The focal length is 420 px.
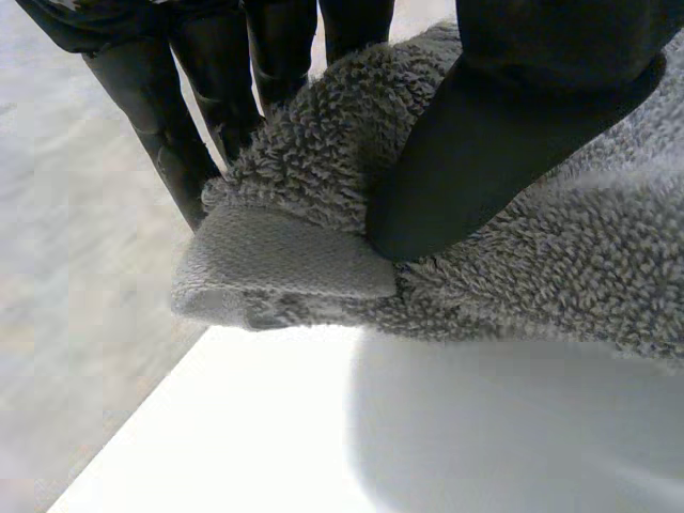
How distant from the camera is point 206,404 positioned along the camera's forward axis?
0.40m

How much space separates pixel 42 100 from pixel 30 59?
1.63 inches

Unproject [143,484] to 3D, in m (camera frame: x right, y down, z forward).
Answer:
(-0.177, 0.199, 0.368)

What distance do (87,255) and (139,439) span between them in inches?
8.28

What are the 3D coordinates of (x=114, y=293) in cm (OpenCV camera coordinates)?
(-26.6, 3.9, 48.6)

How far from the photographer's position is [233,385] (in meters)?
0.39

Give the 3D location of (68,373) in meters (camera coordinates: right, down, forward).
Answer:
(-0.310, 0.128, 0.470)

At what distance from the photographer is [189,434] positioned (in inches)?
14.81

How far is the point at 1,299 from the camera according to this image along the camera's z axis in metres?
0.44

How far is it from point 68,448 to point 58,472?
0.03 m

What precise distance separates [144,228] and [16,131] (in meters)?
0.15

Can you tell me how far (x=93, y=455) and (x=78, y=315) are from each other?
16.6 cm

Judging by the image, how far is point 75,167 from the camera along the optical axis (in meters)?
0.46

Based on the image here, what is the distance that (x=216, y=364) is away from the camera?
0.44 meters

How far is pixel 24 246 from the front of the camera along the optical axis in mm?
442

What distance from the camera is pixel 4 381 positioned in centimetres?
44.4

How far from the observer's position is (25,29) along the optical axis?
1.406 ft

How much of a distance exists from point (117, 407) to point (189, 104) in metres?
0.37
